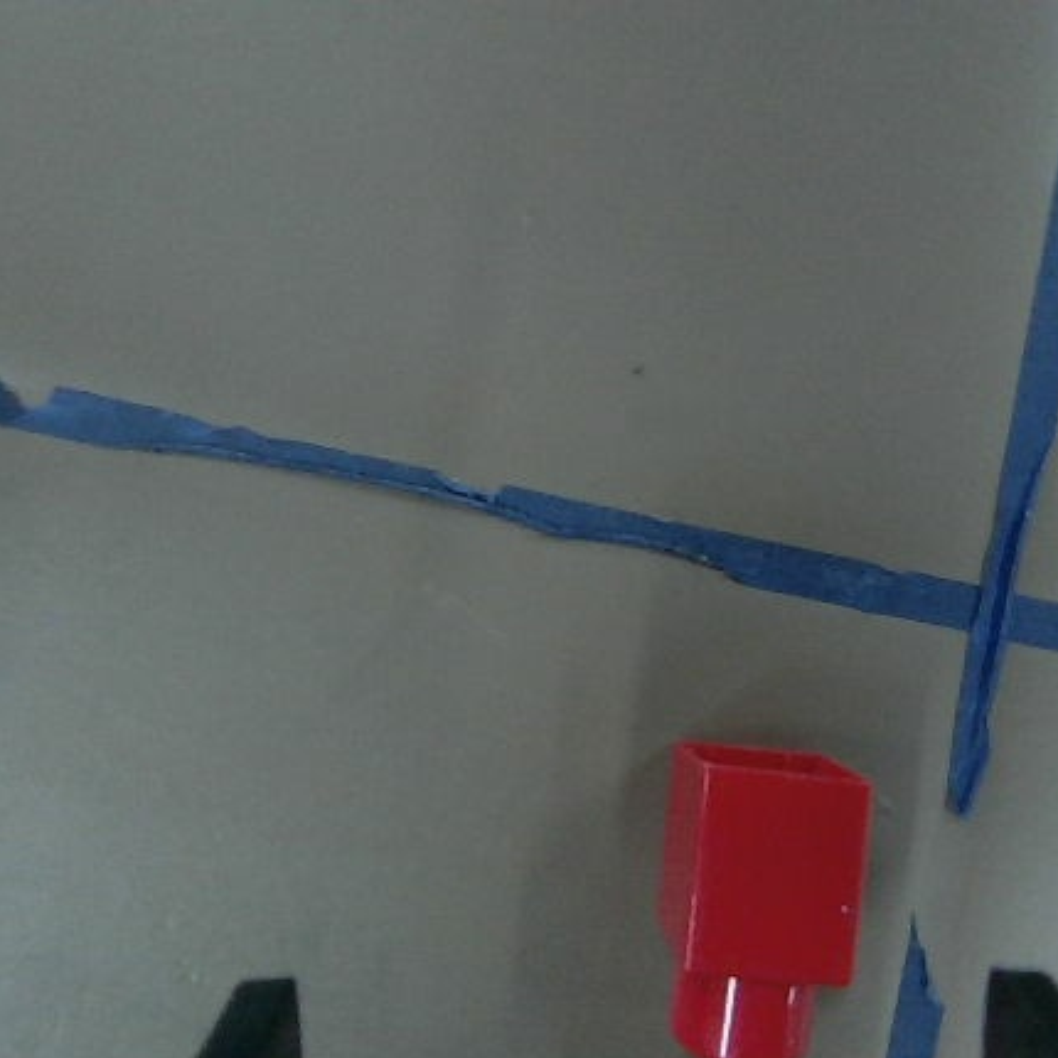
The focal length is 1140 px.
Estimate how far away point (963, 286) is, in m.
0.24
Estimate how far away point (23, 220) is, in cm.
22.5
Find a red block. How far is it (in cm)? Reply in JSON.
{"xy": [768, 825], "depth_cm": 20.1}
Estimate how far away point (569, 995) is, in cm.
23.2
